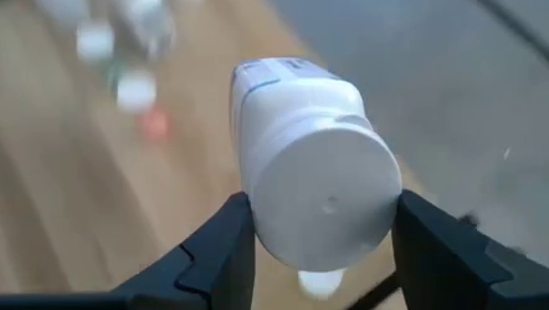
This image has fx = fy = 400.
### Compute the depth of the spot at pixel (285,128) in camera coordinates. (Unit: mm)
102 millimeters.

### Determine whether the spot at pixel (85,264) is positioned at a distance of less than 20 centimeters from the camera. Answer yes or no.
No.

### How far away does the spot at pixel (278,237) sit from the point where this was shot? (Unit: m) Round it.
0.10 meters.

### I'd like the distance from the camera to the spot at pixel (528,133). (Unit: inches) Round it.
57 inches.

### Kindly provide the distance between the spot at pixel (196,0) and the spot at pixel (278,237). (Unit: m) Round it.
0.35 meters.

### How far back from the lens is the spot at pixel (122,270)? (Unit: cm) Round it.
44 centimeters.

